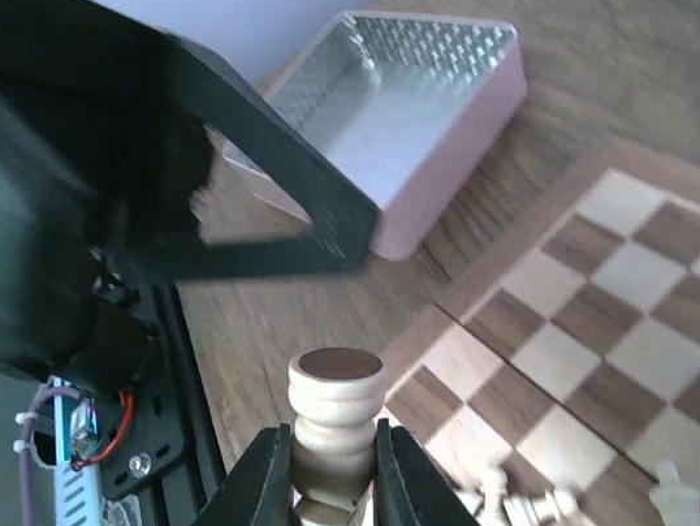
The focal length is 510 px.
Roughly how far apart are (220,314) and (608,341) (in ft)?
0.858

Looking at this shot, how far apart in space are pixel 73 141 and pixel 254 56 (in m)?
0.509

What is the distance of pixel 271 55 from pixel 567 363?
1.625 ft

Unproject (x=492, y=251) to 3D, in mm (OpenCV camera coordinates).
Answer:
(80, -6, 290)

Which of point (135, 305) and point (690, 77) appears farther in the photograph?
point (135, 305)

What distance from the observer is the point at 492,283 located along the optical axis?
0.280m

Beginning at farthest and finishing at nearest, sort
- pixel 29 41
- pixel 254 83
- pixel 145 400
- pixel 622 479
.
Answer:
pixel 254 83, pixel 145 400, pixel 622 479, pixel 29 41

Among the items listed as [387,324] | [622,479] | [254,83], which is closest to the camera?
[622,479]

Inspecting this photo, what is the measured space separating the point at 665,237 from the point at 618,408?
9.1 centimetres

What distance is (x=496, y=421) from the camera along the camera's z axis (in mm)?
241

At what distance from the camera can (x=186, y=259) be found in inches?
4.90

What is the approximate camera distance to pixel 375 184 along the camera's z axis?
1.267 ft

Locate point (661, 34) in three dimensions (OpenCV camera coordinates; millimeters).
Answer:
(212, -156, 358)

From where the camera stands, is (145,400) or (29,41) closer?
(29,41)

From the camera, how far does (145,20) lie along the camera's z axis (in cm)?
51.2

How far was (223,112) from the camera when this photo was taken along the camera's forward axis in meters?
0.114

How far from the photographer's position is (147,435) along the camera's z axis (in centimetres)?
33.7

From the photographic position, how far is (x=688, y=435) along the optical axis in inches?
8.26

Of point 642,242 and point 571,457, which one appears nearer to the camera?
point 571,457

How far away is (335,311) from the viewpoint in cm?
34.3

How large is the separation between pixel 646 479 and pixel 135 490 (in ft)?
0.957

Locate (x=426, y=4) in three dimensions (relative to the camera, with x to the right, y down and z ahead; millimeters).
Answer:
(72, -245, 488)

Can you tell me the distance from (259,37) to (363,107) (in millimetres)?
214
